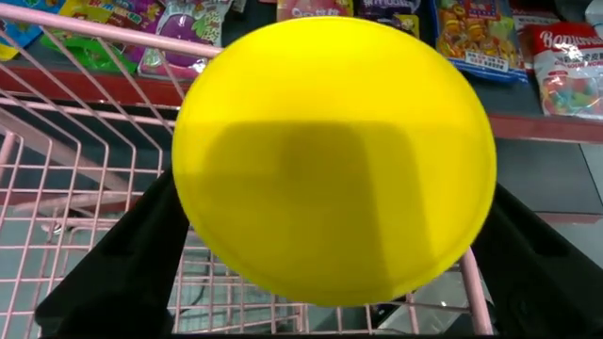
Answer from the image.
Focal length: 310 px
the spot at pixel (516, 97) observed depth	49.5 centimeters
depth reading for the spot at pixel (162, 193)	9.8 centimeters
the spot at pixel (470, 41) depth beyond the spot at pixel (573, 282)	41.0 centimeters
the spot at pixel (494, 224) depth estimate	9.1 centimeters
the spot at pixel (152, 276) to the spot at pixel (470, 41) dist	55.2 centimeters
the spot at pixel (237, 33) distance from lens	43.9 centimeters
